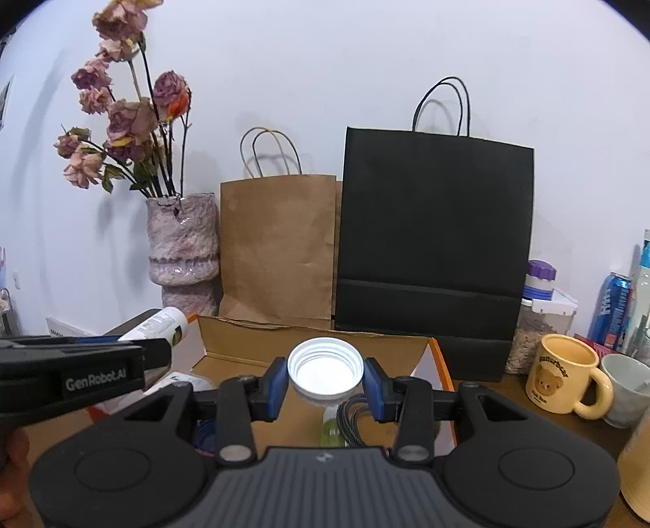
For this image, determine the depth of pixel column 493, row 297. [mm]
354 millimeters.
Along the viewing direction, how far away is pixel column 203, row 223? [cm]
45.7 centimeters.
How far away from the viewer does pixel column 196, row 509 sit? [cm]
3.7 centimeters.
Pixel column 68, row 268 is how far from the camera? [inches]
27.8 inches.
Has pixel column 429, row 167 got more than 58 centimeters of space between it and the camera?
No.
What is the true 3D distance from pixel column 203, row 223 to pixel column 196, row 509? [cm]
48.0 centimeters.
